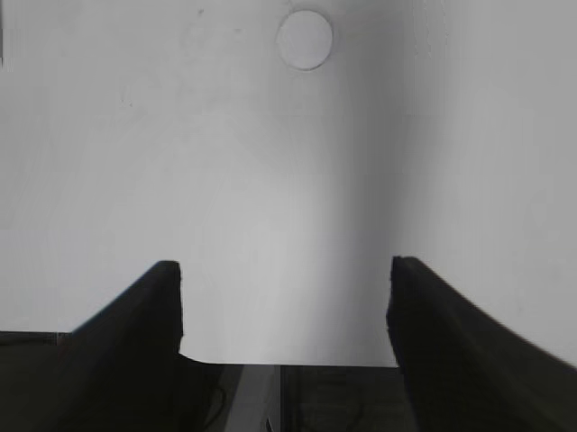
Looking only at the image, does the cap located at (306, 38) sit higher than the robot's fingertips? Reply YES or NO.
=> YES
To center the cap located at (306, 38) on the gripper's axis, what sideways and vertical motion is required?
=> right by 0.019 m, up by 0.047 m
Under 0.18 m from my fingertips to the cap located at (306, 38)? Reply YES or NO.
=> NO
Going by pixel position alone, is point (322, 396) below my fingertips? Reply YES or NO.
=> YES
